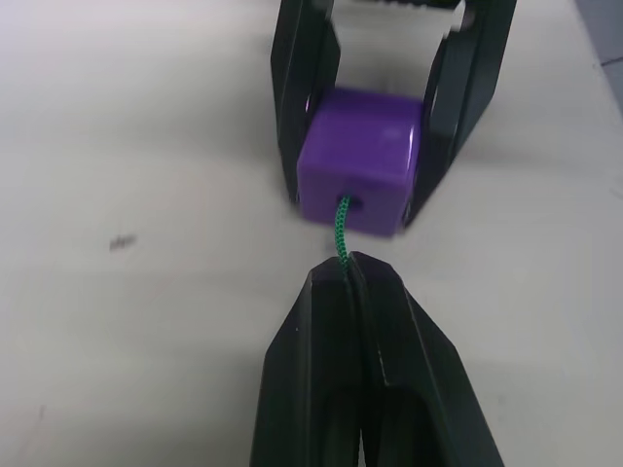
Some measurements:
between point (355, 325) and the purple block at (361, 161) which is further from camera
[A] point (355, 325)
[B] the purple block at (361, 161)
[B] the purple block at (361, 161)
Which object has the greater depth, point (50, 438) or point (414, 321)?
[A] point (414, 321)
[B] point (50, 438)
[B] point (50, 438)
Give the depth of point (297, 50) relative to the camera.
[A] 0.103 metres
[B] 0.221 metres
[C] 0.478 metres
[A] 0.103 metres
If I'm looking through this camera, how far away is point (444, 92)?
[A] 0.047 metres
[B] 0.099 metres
[B] 0.099 metres
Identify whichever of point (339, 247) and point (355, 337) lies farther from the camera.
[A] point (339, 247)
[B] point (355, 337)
[A] point (339, 247)
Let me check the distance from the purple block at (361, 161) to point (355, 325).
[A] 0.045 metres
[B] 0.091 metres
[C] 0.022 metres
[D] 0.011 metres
[A] 0.045 metres
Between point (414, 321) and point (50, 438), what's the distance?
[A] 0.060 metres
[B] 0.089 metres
[B] 0.089 metres
